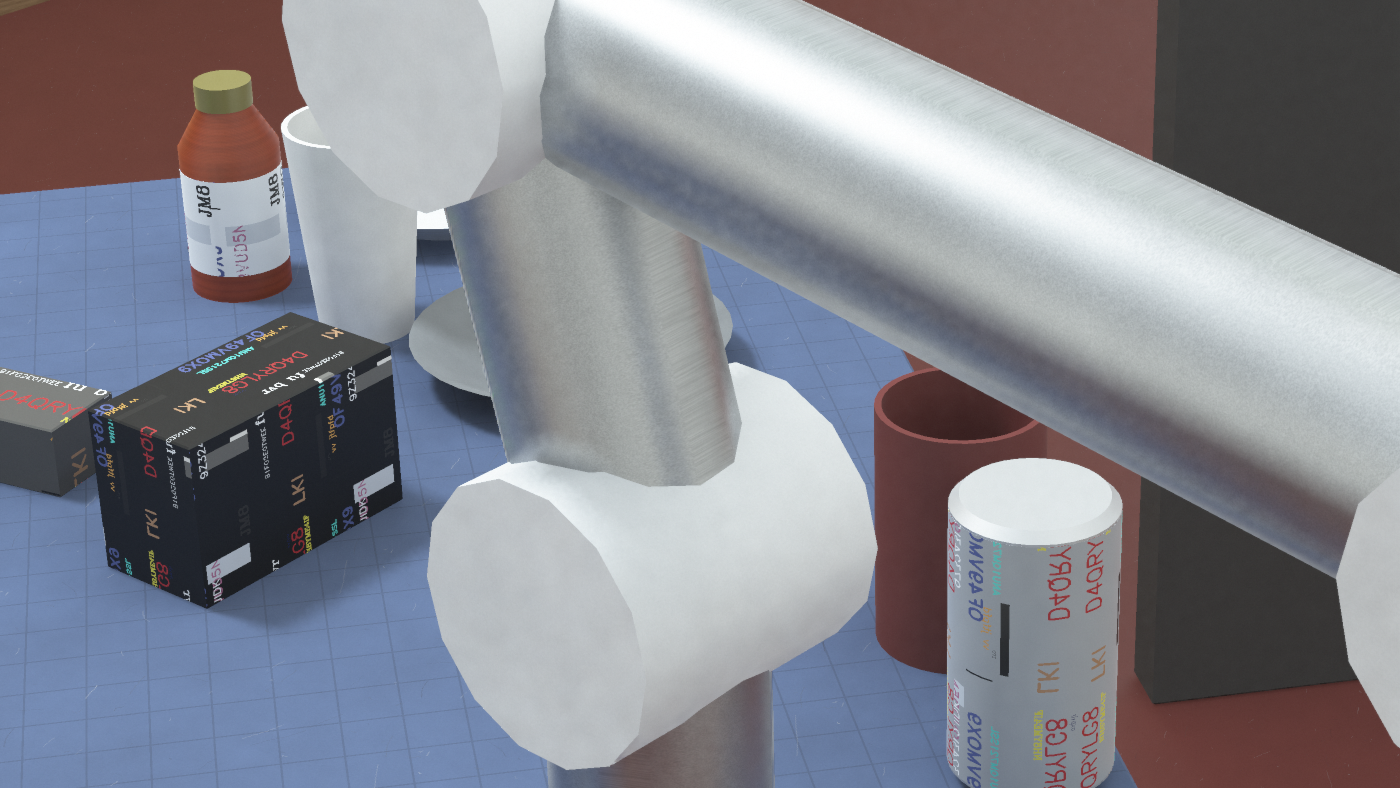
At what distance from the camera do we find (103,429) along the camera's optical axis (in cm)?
139.5

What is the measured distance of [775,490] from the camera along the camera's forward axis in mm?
1021

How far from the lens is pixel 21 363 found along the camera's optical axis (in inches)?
63.99

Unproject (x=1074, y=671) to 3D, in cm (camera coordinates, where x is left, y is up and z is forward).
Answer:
(-14.2, -10.5, 121.2)

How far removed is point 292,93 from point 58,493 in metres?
2.871

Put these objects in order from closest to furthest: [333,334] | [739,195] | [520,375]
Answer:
[739,195] → [520,375] → [333,334]

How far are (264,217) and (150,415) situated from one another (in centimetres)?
29.8

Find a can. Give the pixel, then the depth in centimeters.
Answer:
[1033, 625], 120.0 centimeters

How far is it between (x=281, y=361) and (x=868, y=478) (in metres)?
0.277

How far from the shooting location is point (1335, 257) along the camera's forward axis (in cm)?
81.5

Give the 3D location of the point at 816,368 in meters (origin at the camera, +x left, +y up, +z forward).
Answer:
(-0.058, 0.013, 1.592)

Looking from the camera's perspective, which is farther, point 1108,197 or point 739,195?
point 739,195

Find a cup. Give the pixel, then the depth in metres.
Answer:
(351,239), 1.599 metres

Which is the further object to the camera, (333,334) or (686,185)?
(333,334)

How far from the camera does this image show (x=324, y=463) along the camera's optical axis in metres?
1.431

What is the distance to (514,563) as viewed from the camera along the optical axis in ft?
3.303

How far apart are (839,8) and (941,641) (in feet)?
10.815

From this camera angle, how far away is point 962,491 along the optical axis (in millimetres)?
1216

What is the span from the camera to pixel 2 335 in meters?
1.656
